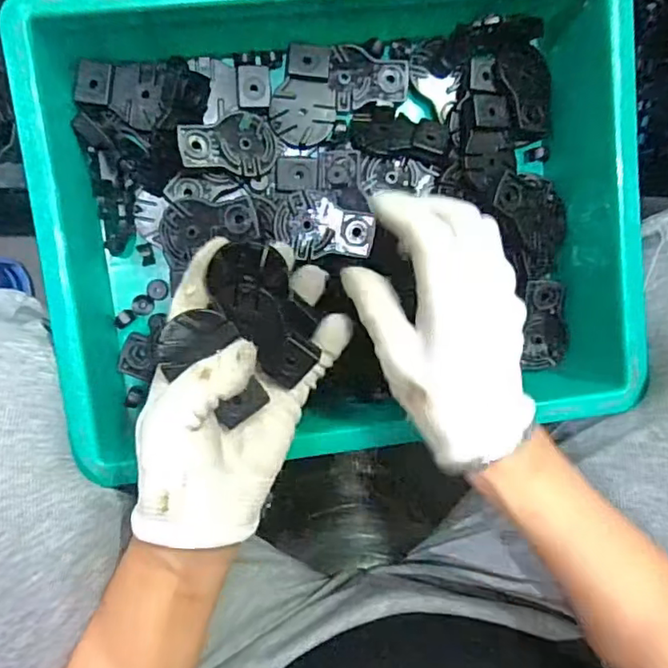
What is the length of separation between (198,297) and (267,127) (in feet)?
0.44

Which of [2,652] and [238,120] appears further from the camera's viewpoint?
[238,120]

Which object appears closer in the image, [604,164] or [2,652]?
[2,652]

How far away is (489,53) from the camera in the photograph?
0.38 m

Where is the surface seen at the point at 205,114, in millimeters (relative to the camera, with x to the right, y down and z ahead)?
(-82, -140, 365)

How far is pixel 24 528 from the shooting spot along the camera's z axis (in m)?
0.27

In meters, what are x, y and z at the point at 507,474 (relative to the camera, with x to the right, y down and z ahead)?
(0.086, 0.070, 0.297)

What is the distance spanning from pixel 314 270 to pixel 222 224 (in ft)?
0.23

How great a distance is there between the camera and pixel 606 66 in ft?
1.13

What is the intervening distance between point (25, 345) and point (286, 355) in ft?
0.45

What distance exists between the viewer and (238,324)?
30.0 cm

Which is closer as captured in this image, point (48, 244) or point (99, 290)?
point (48, 244)

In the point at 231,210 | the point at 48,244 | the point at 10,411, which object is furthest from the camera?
the point at 231,210

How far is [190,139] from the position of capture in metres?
0.35

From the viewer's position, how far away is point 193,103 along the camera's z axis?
363mm

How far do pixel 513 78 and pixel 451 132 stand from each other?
0.165ft

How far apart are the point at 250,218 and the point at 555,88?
22.4 cm

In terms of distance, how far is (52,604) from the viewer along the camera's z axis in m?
0.28

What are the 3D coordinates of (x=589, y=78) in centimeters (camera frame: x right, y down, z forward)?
(15.5, -15.7, 36.1)

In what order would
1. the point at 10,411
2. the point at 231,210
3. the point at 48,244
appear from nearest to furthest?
the point at 10,411 < the point at 48,244 < the point at 231,210

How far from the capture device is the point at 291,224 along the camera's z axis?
0.35m

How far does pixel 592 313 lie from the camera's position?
1.262 ft

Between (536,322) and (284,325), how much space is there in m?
0.20
